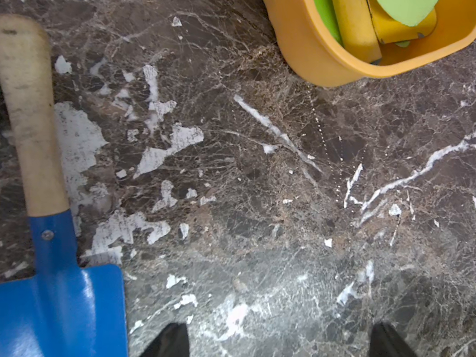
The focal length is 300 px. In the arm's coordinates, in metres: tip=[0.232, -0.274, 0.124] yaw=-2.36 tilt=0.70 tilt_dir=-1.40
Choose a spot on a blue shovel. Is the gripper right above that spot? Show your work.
Blue shovel: pixel (58, 312)
Spot straight below the gripper: (203, 266)
Offset right in the image ~ -0.076 m
Offset up in the image ~ -0.014 m
Image right, in the arm's axes = (cos(yaw), sin(yaw)) = (cos(-2.36), sin(-2.36)) = (-0.710, -0.704)
Image up, in the arm's axes = (-sin(yaw), cos(yaw)) = (0.704, -0.710)
Move = offset right * image right + offset up * image up = -0.076 * (-0.710, -0.704) + (-0.014) * (0.704, -0.710) = (0.044, 0.063) m
Target = tip + move = (0.232, -0.274) + (0.044, 0.063) = (0.276, -0.211) m
Distance to move = sqrt(0.044**2 + 0.063**2) = 0.077 m
Lined up (within 0.02 m)? 0.077 >= 0.02, so no
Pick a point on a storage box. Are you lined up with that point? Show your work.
Storage box: pixel (316, 55)
Spot straight below the gripper: (203, 266)
Offset right in the image ~ 0.055 m
Offset up in the image ~ 0.125 m
Image right, in the arm's axes = (cos(yaw), sin(yaw)) = (cos(-2.36), sin(-2.36)) = (-0.710, -0.704)
Image up, in the arm's axes = (-sin(yaw), cos(yaw)) = (0.704, -0.710)
Move = offset right * image right + offset up * image up = 0.055 * (-0.710, -0.704) + 0.125 * (0.704, -0.710) = (0.049, -0.127) m
Target = tip + move = (0.232, -0.274) + (0.049, -0.127) = (0.281, -0.401) m
Distance to move = sqrt(0.049**2 + (-0.127)**2) = 0.136 m
Lined up (within 0.02 m)? 0.136 >= 0.02, so no
